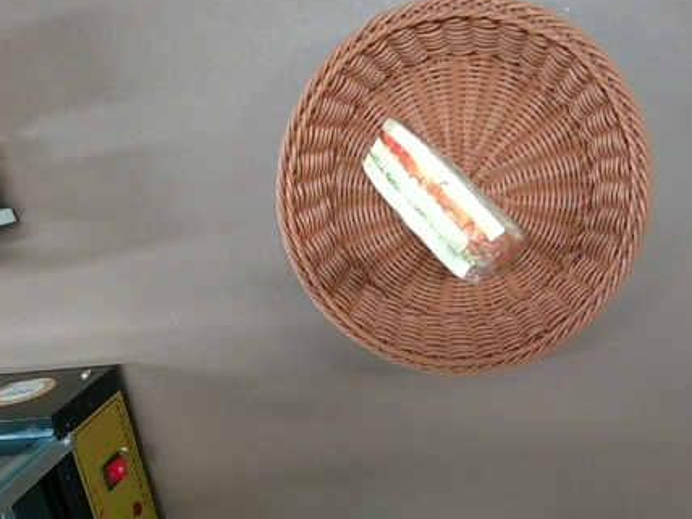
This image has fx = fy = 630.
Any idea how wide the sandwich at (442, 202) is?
5.2 cm
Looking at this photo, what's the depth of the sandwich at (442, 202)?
45.3 cm
